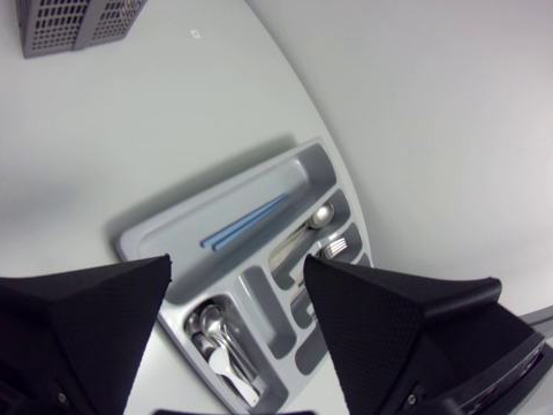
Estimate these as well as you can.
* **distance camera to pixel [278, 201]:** 392 millimetres
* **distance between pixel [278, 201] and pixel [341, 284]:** 308 millimetres
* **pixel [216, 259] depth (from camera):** 285 millimetres
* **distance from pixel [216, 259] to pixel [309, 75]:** 498 millimetres
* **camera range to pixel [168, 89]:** 293 millimetres
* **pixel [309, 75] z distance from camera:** 574 millimetres
